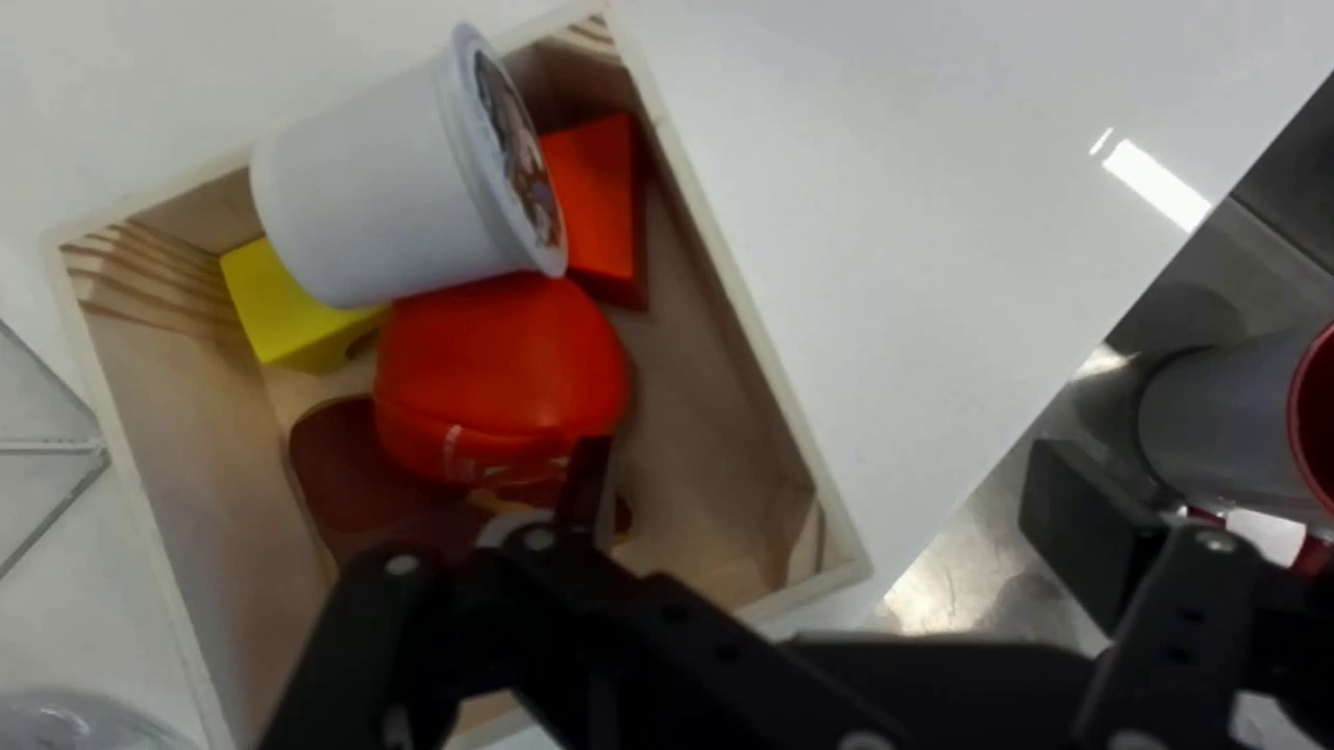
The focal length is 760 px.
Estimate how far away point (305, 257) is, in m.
0.142
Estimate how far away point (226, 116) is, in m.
0.226
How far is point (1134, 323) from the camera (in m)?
0.371
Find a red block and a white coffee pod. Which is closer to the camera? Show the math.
Red block: at (599, 198), depth ≈ 17.5 cm
White coffee pod: at (387, 189), depth ≈ 13.6 cm
Depths: 13.6 < 17.5
Closer: white coffee pod
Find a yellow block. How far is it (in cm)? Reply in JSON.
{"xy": [298, 318], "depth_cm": 18.4}
